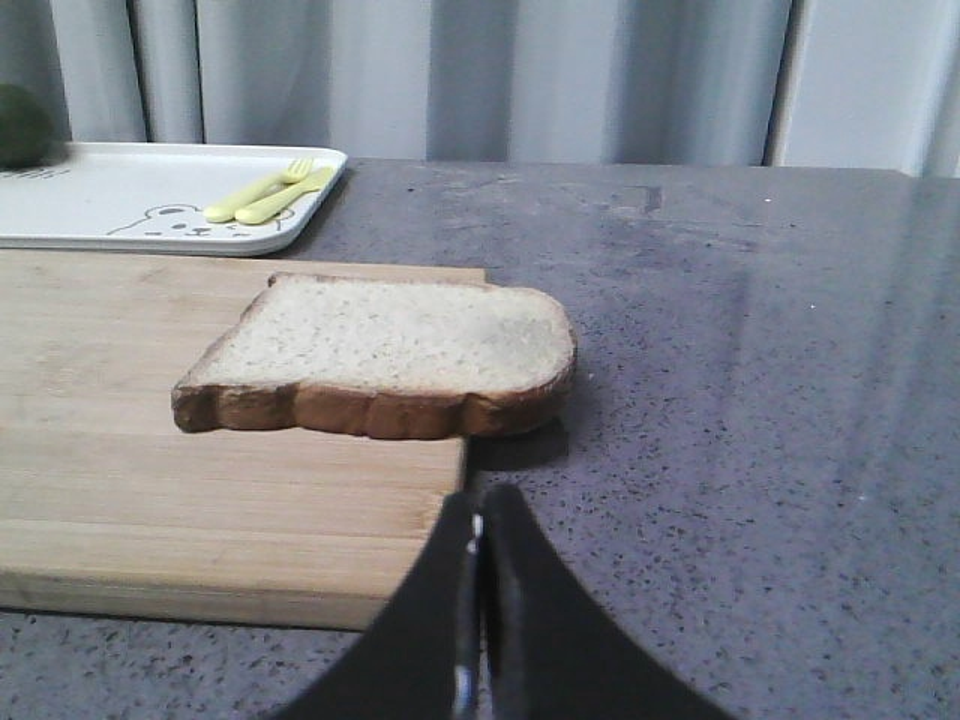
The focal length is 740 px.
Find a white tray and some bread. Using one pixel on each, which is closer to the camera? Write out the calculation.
White tray: at (122, 197), depth ~ 56.4 cm
Bread: at (387, 359), depth ~ 27.6 cm
Comparison: 27.6 < 56.4
Closer: bread
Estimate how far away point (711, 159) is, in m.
0.729
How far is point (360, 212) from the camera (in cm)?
56.0
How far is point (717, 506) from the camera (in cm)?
25.3
